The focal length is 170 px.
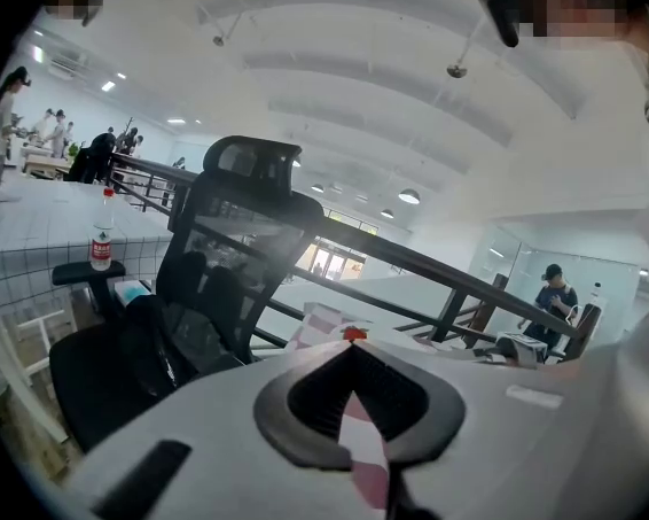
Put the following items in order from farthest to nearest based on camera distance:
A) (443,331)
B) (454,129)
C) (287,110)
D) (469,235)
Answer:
(287,110)
(469,235)
(454,129)
(443,331)

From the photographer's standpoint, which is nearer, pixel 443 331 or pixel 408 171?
pixel 443 331

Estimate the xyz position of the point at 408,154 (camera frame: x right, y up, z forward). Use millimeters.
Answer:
(2157, 2815, 3827)

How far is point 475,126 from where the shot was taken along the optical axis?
2056 millimetres

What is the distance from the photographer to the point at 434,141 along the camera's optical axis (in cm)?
303.3

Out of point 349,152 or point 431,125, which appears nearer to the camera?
point 431,125

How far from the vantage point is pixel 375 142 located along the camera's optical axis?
3987 millimetres

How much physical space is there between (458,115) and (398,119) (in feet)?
4.19

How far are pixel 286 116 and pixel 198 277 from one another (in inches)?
216.76

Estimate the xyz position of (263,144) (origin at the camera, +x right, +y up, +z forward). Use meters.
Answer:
(-0.212, 0.383, 0.509)

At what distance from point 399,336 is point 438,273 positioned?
0.977 feet

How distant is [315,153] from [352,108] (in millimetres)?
2347

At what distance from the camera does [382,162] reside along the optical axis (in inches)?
181.73

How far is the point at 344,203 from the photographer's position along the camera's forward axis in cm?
674.6

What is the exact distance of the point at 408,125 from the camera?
2981 mm

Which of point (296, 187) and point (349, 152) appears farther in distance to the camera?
point (296, 187)

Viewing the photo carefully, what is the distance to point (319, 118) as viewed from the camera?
3.86 m

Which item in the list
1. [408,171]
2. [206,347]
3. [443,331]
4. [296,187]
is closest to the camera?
[206,347]

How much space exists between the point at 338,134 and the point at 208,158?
4943 millimetres

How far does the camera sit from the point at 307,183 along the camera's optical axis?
6648 mm

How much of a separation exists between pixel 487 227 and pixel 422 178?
8.500 feet

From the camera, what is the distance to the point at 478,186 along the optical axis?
2.87 metres

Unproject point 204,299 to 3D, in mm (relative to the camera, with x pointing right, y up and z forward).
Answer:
(-385, -123, 503)
